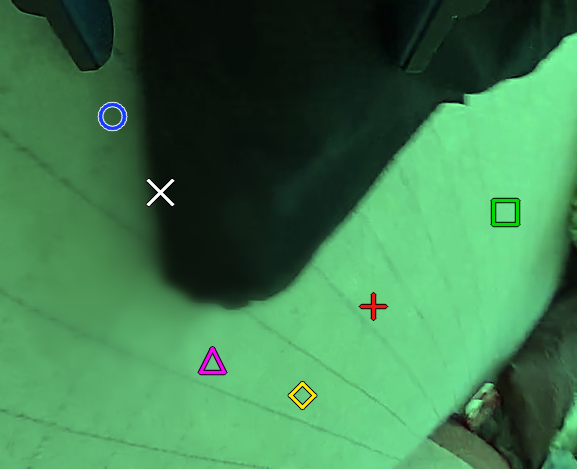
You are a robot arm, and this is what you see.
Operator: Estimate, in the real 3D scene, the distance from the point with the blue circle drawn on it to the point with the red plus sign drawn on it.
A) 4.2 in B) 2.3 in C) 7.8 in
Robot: C
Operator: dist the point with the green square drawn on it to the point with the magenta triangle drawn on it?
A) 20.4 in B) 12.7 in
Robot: B
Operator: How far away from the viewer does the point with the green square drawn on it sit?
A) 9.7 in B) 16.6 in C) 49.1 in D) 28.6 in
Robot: B
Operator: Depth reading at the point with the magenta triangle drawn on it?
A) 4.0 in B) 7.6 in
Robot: B
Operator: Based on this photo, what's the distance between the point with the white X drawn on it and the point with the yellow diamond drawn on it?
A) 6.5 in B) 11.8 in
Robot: A
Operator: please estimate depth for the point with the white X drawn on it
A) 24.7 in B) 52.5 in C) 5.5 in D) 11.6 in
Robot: C
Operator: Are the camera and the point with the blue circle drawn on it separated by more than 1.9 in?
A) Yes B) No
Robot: A
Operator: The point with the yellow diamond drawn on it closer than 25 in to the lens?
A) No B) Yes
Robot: B
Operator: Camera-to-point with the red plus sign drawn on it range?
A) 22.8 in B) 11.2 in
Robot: B
